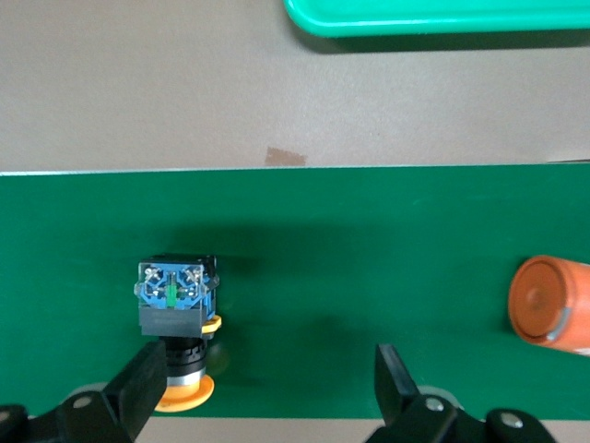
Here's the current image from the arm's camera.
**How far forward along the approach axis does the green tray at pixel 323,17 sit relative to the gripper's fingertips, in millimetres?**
87 millimetres

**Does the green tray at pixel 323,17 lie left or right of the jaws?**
right

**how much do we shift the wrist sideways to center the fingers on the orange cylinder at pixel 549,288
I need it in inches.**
5.3 inches to the right

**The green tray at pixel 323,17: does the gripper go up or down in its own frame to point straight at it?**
up

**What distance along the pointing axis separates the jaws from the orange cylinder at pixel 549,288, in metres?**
0.011 metres

